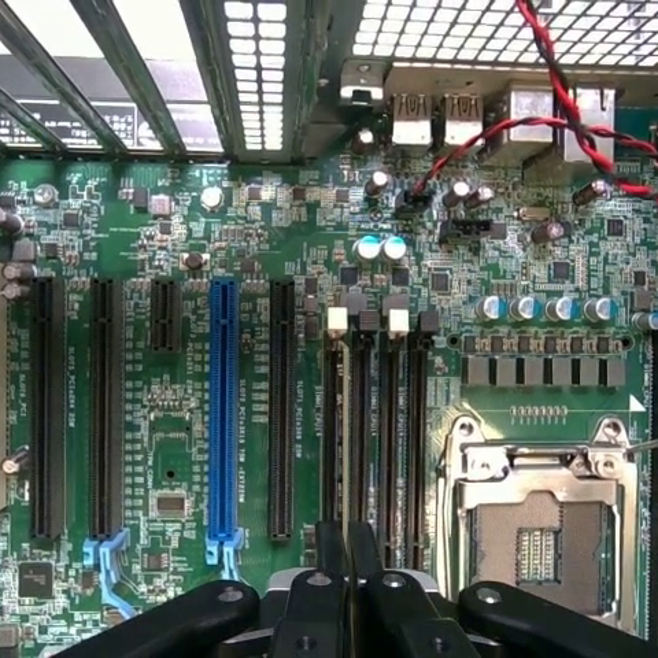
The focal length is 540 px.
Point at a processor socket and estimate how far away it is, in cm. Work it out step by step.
Pixel: (544, 524)
Endpoints: (450, 522), (638, 524)
Apparent span = √((638 − 450)² + (524 − 522)²) = 188 px
Real span ≈ 7.3 cm
Distance = focal length × real span ÷ apparent span = 540 × 7.3 ÷ 188 = 21.0 cm
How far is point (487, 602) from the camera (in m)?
0.102
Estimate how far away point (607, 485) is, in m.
0.199
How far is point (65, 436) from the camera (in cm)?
19.2
